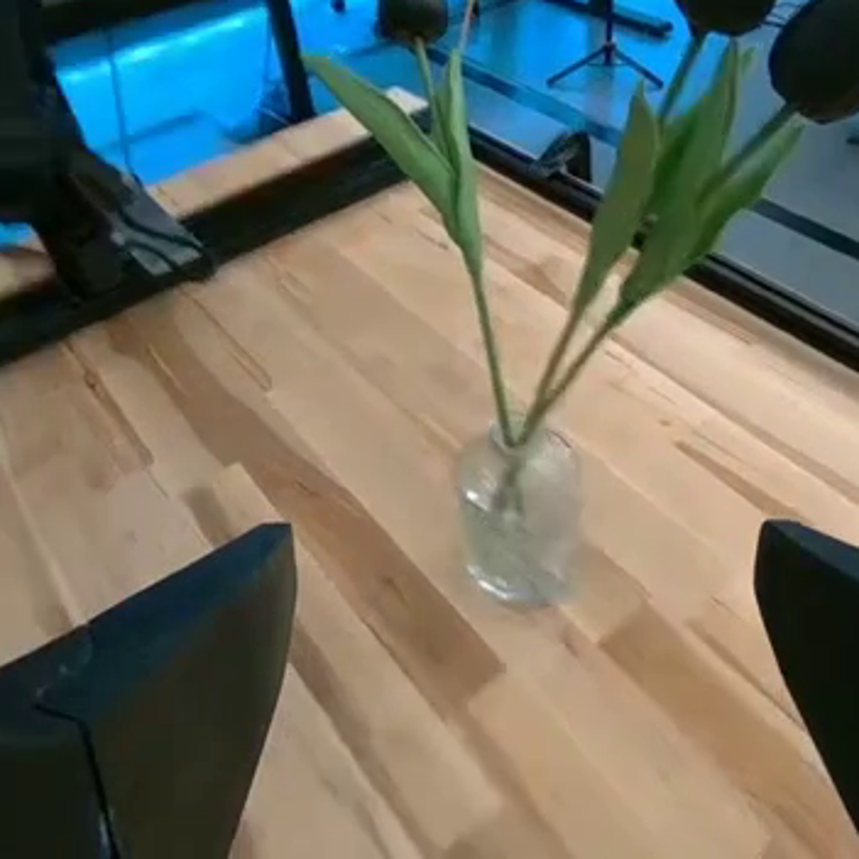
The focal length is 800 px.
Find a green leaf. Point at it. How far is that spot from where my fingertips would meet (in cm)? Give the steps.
Where the fingertips would meet: pixel (540, 555), depth ≈ 10.9 cm
Green leaf: pixel (390, 126), depth ≈ 33.3 cm
Forward = object depth − fingertip depth = 33.3 − 10.9 = 22.4 cm
Right of the fingertips ≈ -4.1 cm
Down from the fingertips ≈ -14.2 cm
Straight-line distance = √(forward² + right² + down²) = √(22.4² + (-4.1)² + (-14.2)²) = 26.8 cm
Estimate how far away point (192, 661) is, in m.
0.073
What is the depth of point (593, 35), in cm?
328.0
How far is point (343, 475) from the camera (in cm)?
52.1
